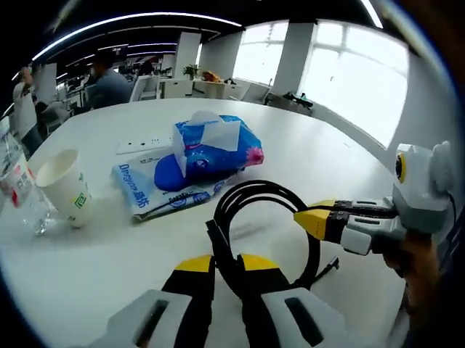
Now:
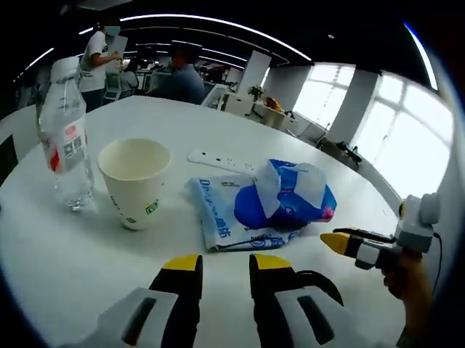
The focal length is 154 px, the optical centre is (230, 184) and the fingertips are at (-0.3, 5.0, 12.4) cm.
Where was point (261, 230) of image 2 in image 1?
[183, 190]
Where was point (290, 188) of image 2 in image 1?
[196, 141]
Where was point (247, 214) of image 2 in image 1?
[166, 181]
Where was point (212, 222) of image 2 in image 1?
[130, 197]
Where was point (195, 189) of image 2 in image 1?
[117, 175]
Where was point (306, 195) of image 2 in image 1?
[216, 142]
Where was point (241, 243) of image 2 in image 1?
[160, 207]
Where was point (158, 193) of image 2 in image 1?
[80, 188]
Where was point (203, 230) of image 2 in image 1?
[126, 206]
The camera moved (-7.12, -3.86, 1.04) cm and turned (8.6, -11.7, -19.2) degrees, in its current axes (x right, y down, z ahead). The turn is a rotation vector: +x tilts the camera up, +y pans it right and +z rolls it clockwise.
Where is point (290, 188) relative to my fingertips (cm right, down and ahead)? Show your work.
In image 1: (196, 141)
Lens distortion: too large to triangulate
Depth by eye ≈ 19.9 cm
Right of the camera ≈ 8.3 cm
Down from the camera ≈ 0.5 cm
From the fingertips = (right, down, depth) − fingertips = (8.3, 0.5, 19.9) − (-0.3, 5.0, 12.4) = (8.6, -4.5, 7.5) cm
Is that point where the fingertips would close? no
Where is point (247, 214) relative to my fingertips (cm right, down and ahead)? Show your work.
In image 1: (166, 181)
Lens distortion: too large to triangulate
Depth by eye ≈ 20.8 cm
Right of the camera = (x − centre x) × depth / focal length = (247 − 230) × 20.8 / 154 = 2.3 cm
Down from the camera = (y − centre y) × depth / focal length = (214 − 184) × 20.8 / 154 = 4.1 cm
From the fingertips = (right, down, depth) − fingertips = (2.3, 4.1, 20.8) − (-0.3, 5.0, 12.4) = (2.6, -0.9, 8.4) cm
Is that point where the fingertips would close? no
